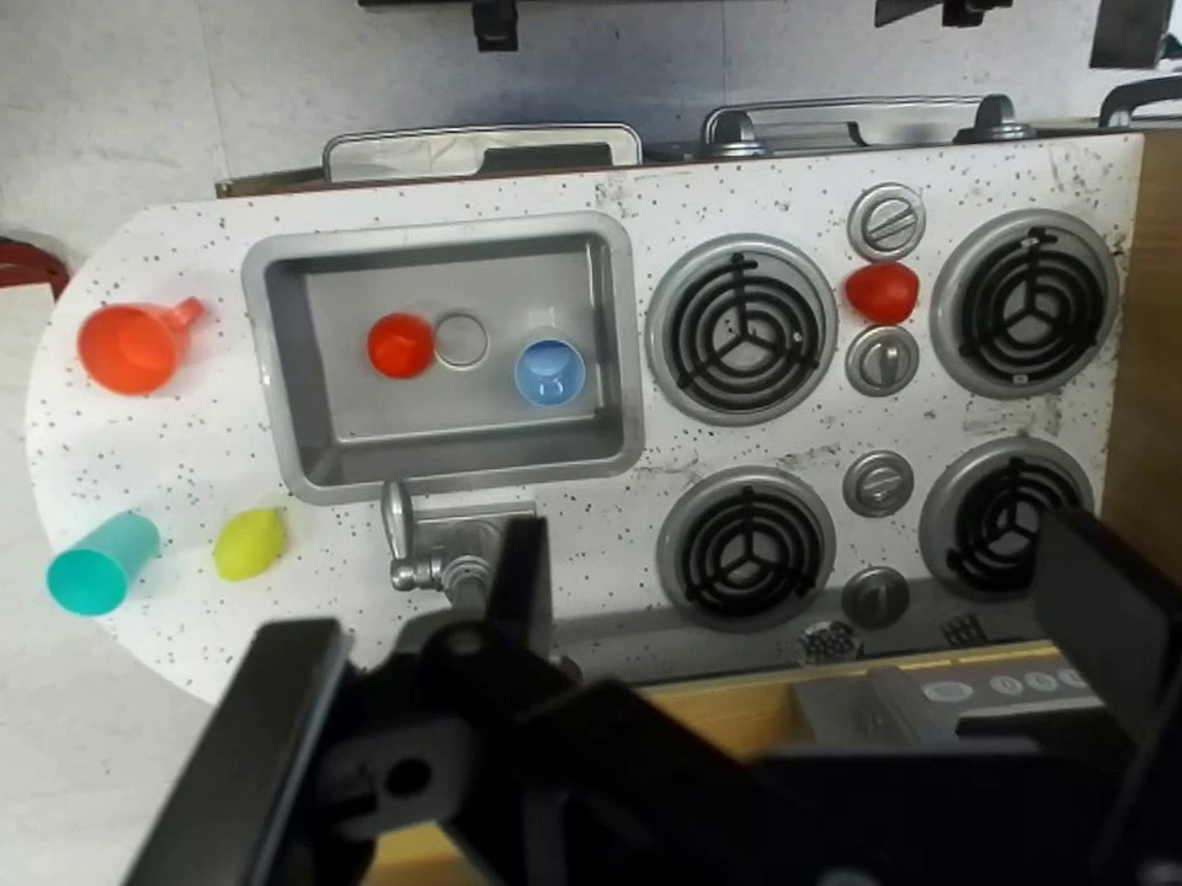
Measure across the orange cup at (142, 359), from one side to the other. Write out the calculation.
Physical size ≈ 5.4 cm
Edges: (138, 304), (146, 393)
Apparent size = √((146 - 138)² + (393 - 304)²) = 89 px
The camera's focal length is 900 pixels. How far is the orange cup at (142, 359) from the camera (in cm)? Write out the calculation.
Depth = focal length · physical size / apparent size = 900 · 5.4 / 89 = 54.6 cm
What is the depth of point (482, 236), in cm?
57.6
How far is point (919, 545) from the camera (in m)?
0.67
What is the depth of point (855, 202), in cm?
58.7
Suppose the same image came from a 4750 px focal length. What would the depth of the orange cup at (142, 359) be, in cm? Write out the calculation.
Depth = focal length · physical size / apparent size = 4750 · 5.4 / 89 = 288.2 cm
